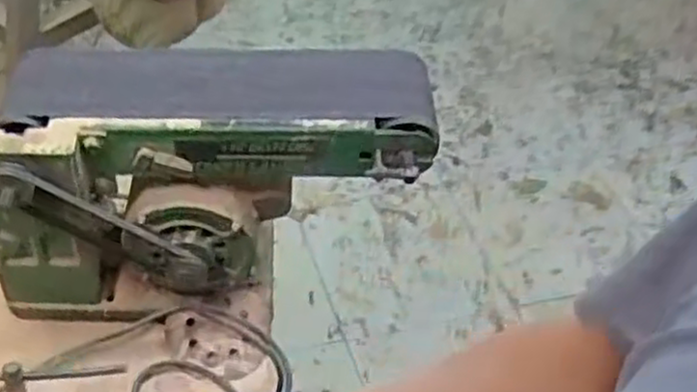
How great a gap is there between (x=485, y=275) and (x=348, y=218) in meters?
0.339

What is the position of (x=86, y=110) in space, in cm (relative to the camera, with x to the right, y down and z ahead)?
(-23.9, -7.8, 67.5)

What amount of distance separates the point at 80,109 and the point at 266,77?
0.172 meters

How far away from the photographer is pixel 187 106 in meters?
0.684

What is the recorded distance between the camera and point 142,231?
704 mm

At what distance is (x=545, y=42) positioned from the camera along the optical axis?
2381mm

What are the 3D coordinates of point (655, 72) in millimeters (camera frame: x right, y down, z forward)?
(861, -347, 2459)

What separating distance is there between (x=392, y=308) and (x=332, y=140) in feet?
3.595

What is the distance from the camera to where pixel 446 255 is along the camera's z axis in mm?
1902

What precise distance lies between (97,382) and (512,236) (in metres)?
1.352

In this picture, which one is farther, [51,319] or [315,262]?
[315,262]

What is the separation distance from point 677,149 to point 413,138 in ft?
5.406

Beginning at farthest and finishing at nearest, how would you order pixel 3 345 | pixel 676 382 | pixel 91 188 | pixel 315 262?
pixel 315 262, pixel 3 345, pixel 91 188, pixel 676 382

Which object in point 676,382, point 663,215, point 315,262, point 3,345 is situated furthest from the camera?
point 663,215

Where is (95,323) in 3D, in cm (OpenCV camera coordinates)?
(-28.2, 14.2, 81.4)

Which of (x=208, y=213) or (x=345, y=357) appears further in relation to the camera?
(x=345, y=357)

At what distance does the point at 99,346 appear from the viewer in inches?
31.17

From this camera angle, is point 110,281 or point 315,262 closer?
point 110,281

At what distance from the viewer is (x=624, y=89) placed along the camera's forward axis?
7.896 ft

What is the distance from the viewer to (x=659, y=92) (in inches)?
95.92

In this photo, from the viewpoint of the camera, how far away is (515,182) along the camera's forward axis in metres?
2.057

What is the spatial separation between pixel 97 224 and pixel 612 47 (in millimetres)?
2052

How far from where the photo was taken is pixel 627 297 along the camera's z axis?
40.2 cm
